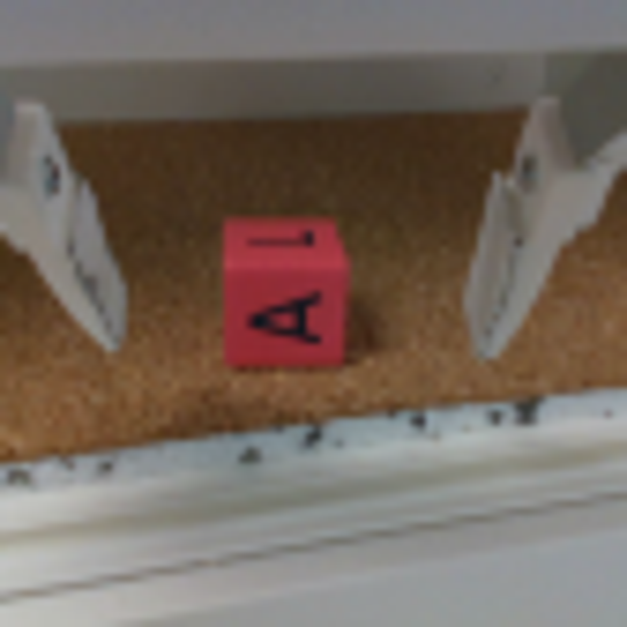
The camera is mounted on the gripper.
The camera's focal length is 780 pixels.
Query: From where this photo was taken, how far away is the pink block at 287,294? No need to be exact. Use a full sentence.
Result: The distance between the lens and the pink block at 287,294 is 223 millimeters.
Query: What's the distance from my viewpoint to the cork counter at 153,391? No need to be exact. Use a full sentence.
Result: The range from the camera to the cork counter at 153,391 is 225 millimeters.
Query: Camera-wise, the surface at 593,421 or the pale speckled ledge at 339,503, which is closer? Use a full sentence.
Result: Looking at the surface at 593,421 and the pale speckled ledge at 339,503, the camera sits closer to the pale speckled ledge at 339,503.
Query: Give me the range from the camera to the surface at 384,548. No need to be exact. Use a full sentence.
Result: The camera sees the surface at 384,548 at a depth of 195 millimeters.
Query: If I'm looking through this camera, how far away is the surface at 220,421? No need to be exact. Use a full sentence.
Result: From the viewpoint of this photo, the surface at 220,421 is 214 millimeters away.
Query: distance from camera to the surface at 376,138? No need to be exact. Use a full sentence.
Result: From where the picture was taken, the surface at 376,138 is about 461 millimeters away.
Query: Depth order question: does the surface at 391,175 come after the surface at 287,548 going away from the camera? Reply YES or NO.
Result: YES.
